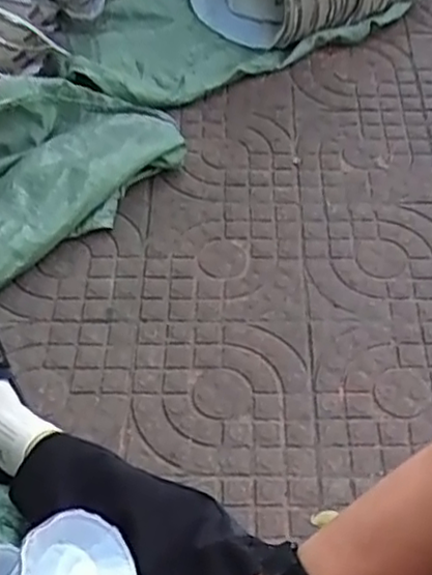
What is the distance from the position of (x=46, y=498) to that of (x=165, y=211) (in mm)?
551

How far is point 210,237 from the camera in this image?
1123mm

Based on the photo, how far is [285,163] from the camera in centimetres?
121.6

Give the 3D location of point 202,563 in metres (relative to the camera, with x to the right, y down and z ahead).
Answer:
(-0.012, 0.230, 0.579)

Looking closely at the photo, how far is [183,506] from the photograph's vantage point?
0.667 m

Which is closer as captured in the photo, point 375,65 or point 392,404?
point 392,404

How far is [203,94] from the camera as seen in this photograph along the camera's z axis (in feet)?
4.187

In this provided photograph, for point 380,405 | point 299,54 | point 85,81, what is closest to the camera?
point 380,405

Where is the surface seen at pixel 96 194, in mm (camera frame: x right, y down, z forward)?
(-175, -136, 1095)

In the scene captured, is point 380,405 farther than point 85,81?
No

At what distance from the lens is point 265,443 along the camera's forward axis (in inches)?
35.83

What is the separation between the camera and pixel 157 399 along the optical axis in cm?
95.5

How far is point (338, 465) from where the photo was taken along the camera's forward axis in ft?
2.908

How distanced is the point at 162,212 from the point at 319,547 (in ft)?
2.635

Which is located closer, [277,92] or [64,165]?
[64,165]

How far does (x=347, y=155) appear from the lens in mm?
1230

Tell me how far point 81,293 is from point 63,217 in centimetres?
11.2

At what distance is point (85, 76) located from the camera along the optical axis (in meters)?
1.193

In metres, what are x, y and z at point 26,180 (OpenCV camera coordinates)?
(-0.276, -0.154, 1.091)

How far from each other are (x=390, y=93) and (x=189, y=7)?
1.282ft

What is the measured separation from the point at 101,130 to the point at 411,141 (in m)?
0.529

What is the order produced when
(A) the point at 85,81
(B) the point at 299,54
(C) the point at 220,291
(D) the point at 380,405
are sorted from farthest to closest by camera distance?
(B) the point at 299,54
(A) the point at 85,81
(C) the point at 220,291
(D) the point at 380,405

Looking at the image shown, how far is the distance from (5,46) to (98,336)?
48.5 cm
